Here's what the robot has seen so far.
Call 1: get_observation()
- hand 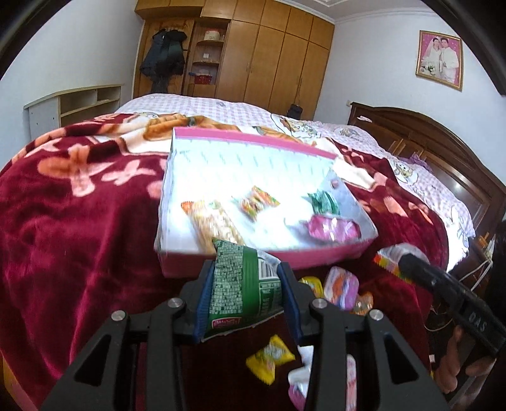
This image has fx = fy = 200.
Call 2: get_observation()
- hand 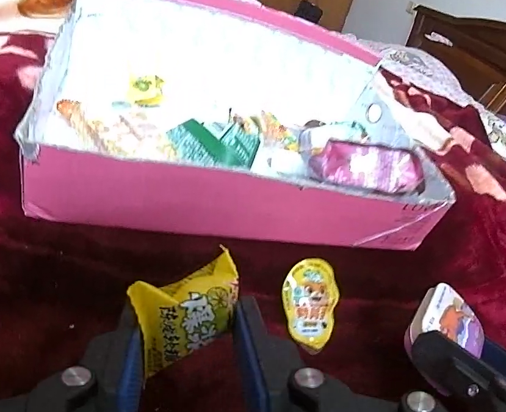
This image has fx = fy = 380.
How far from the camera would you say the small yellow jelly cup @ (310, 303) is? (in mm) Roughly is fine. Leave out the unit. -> 201
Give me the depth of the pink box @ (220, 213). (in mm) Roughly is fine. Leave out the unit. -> 185
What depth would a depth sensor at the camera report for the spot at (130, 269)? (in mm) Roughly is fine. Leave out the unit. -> 171
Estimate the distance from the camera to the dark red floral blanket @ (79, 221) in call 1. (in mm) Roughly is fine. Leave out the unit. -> 175
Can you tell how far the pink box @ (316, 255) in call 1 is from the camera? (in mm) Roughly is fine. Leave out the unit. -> 201
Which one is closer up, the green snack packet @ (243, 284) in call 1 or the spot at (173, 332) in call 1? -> spot at (173, 332) in call 1
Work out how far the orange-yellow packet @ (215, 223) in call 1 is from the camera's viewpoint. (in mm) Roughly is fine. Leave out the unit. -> 215
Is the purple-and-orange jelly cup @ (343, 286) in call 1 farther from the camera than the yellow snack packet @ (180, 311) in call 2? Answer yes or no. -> Yes.
